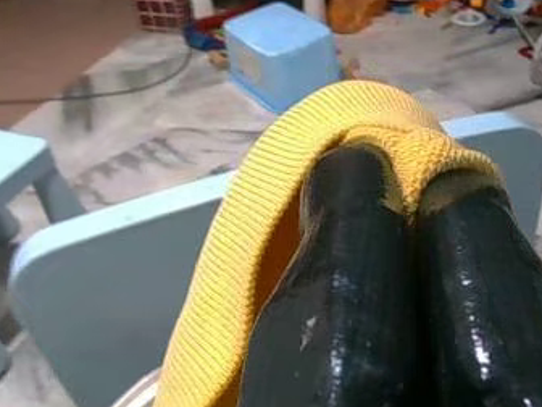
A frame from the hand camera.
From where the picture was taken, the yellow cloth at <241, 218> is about 9.5 cm away.
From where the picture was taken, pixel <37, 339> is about 40.3 cm away.
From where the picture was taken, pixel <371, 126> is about 8.9 cm away.
